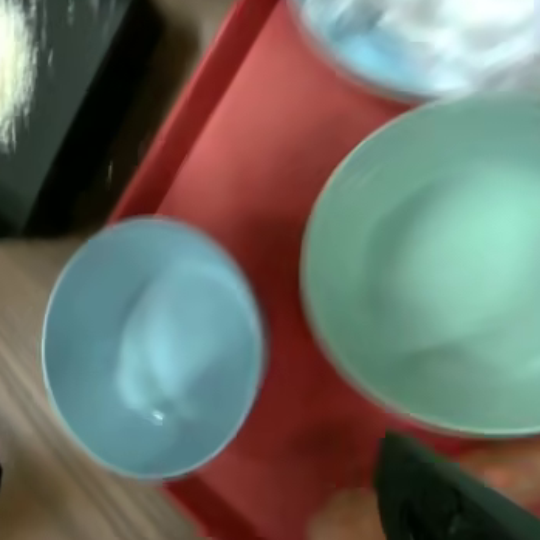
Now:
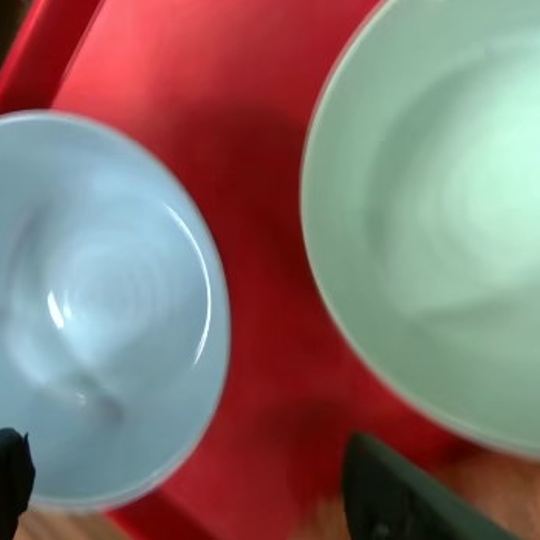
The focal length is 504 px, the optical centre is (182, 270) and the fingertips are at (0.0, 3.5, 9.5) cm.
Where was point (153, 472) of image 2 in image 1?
[196, 464]
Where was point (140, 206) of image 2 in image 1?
[209, 281]
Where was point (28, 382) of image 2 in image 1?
[127, 407]
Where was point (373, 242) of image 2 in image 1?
[367, 303]
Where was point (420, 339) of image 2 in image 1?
[410, 370]
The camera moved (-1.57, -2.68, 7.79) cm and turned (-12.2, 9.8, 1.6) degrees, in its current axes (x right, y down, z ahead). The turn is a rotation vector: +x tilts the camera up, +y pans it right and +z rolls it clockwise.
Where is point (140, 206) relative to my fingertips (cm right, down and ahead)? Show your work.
Same point in image 1: (209, 281)
Lens distortion: small
Without the rotation = (209, 281) rotated by (12.2, -9.8, -1.6) degrees = (121, 172)
Shift in y = 172 - 206 = -34 px
Pixels from centre = 172 - 270 = -98 px
Depth = (focal length * move down - pixels from centre * move ahead) / shift = (504 * (-2.68) - (-98) * 7.79) / (-34) = (-1350.72 - (-763.42)) / (-34) = -587.3 / (-34) = 17.3 cm
Right of the camera = (x - centre x) * depth / focal length = (140 - 182) * 17.3 / 504 = -1.4 cm
Down from the camera = (y - centre y) * depth / focal length = (206 - 270) * 17.3 / 504 = -2.2 cm
From the fingertips = (right, down, depth) - fingertips = (-1.4, -2.2, 17.3) - (0.0, 3.5, 9.5) = (-1.4, -5.7, 7.8) cm
Would the fingertips close on that exact spot? no
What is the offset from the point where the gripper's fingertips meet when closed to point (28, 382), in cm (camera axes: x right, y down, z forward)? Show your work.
Same point in image 1: (127, 407)
Lens distortion: small
Without the rotation = (127, 407) rotated by (12.2, -9.8, -1.6) degrees = (43, 302)
Shift in y = 302 - 382 = -80 px
Pixels from centre = 302 - 270 = 32 px
Depth = (focal length * move down - pixels from centre * move ahead) / shift = (504 * (-2.68) - 32 * 7.79) / (-80) = (-1350.72 - 249.28) / (-80) = -1600 / (-80) = 20.0 cm
Right of the camera = (x - centre x) * depth / focal length = (28 - 182) * 20.0 / 504 = -6.1 cm
Down from the camera = (y - centre y) * depth / focal length = (382 - 270) * 20.0 / 504 = 4.4 cm
From the fingertips = (right, down, depth) - fingertips = (-6.1, 4.4, 20.0) - (0.0, 3.5, 9.5) = (-6.1, 0.9, 10.5) cm
Would the fingertips close on that exact spot? no
